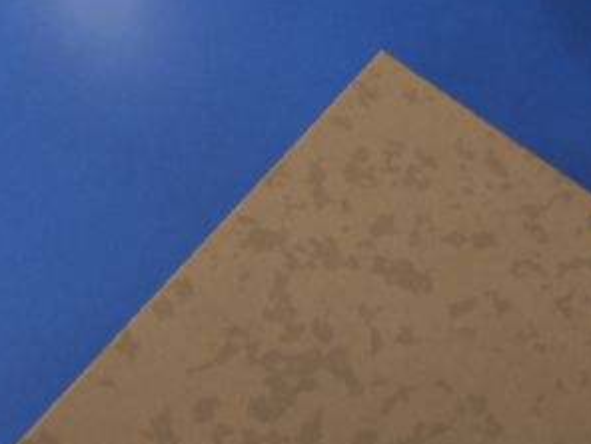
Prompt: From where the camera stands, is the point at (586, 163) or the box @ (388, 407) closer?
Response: the box @ (388, 407)

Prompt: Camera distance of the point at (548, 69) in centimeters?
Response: about 16.0 cm

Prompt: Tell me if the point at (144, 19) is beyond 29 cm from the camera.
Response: no

